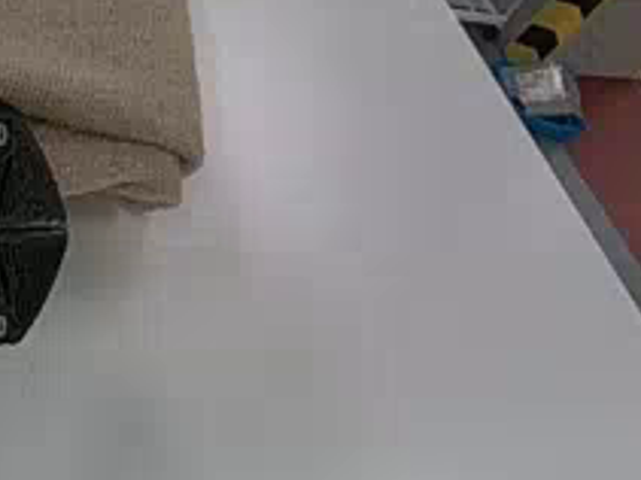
The spot at pixel (x=229, y=89) sits deeper in the scene than the spot at pixel (x=168, y=411), by 11 cm.
Judging by eye, the spot at pixel (x=603, y=7) is 213 cm from the camera.
The depth of the spot at pixel (x=86, y=311) is 25 cm.
From the lens, the spot at pixel (x=438, y=44) is about 48 cm away.
Straight-line distance, the spot at pixel (x=627, y=135) to the spot at pixel (x=229, y=89): 239 cm.
A straight line from the spot at pixel (x=530, y=335) to the spot at pixel (x=86, y=311) would be 23 cm long.
